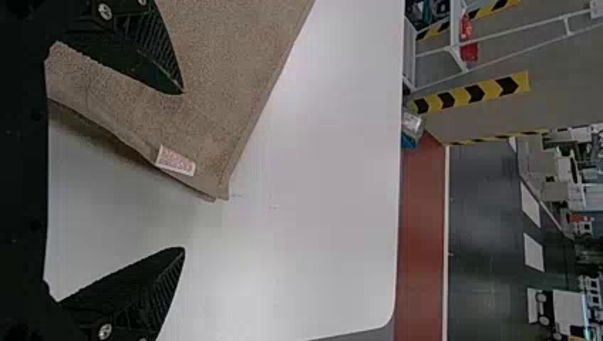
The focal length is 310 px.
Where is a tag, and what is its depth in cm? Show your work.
Pixel: (177, 161)
Opposite edges: (157, 155), (193, 172)
Size in the image = sqrt((193 - 157)^2 + (172 - 155)^2) = 40 px
Real size ≈ 2.7 cm
Distance = focal length * real size / size in the image = 310 * 2.7 / 40 = 20.9 cm
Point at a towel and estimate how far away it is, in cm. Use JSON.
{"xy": [221, 63], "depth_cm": 28.9}
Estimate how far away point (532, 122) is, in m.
2.294
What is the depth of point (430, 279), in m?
2.444
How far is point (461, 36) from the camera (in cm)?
200.0
